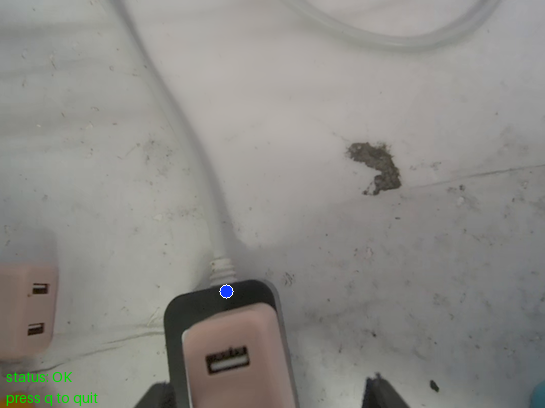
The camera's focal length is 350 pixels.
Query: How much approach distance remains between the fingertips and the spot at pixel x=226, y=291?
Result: Something like 54 millimeters.
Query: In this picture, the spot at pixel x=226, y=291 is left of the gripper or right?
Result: Left for the spot at pixel x=226, y=291.
